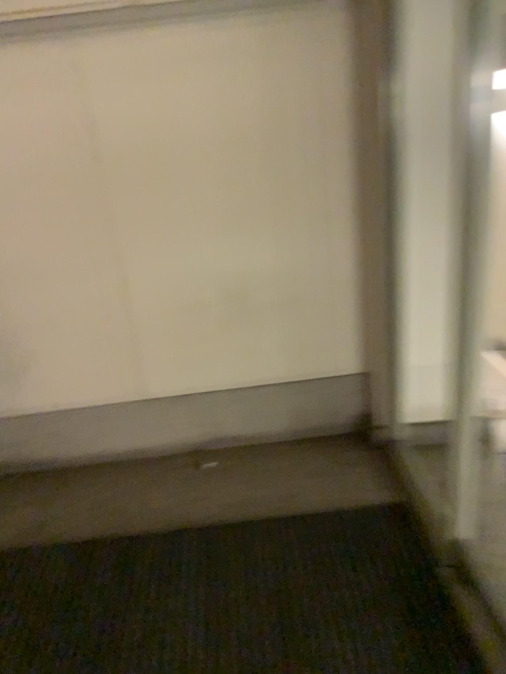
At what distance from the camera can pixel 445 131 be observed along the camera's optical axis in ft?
6.37

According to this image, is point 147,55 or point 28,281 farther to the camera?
point 28,281

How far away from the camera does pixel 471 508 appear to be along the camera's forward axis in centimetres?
171

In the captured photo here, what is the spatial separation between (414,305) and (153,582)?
1376mm

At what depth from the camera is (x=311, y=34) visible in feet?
6.17

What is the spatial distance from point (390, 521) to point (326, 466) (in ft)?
1.27

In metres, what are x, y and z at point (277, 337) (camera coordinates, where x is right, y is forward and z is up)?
(0.10, 2.30, -0.03)

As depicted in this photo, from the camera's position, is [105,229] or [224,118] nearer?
[224,118]

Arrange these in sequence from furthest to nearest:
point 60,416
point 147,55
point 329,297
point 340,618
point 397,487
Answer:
point 60,416 → point 329,297 → point 397,487 → point 147,55 → point 340,618

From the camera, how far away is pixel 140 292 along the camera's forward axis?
2207 millimetres

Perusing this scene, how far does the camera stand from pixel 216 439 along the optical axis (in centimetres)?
247

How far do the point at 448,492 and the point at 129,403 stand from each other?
4.34 feet

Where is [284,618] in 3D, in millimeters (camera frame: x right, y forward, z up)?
(96, 1628, -850)

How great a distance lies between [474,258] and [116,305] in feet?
4.55

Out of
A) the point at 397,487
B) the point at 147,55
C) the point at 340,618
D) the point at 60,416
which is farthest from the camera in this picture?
the point at 60,416

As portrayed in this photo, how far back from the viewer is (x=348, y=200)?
2.11m

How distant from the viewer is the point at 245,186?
207 cm

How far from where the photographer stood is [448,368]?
7.40ft

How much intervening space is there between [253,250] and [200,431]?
0.85m

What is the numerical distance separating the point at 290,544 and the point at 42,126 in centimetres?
170

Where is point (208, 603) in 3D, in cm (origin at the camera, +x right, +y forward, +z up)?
(-13, 171, -84)

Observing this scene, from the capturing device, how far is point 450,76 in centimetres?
185

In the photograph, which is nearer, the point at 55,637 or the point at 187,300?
the point at 55,637
